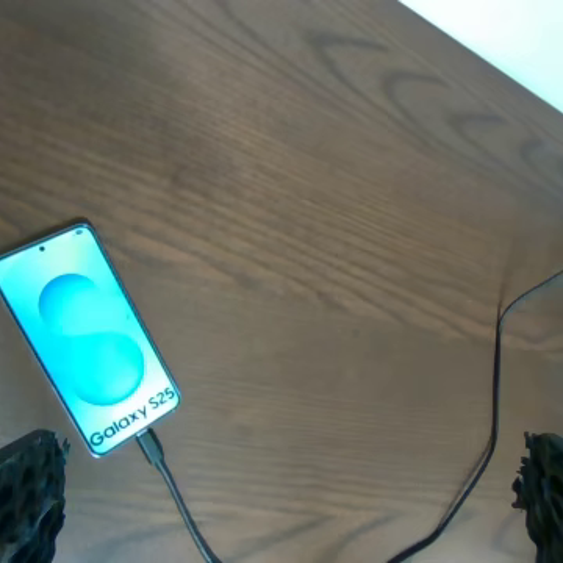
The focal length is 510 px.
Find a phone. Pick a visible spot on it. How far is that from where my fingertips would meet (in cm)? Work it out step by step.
Where the fingertips would meet: at (287, 462), depth ≈ 9.5 cm
Phone: at (57, 280), depth ≈ 33.0 cm
Forward = object depth - fingertip depth = 33.0 - 9.5 = 23.5 cm
Right of the fingertips ≈ -15.3 cm
Down from the fingertips ≈ -3.5 cm
Straight-line distance = √(forward² + right² + down²) = √(23.5² + (-15.3)² + (-3.5)²) = 28.3 cm
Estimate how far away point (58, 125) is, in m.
0.349
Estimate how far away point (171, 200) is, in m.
0.389
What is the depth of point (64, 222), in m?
0.346
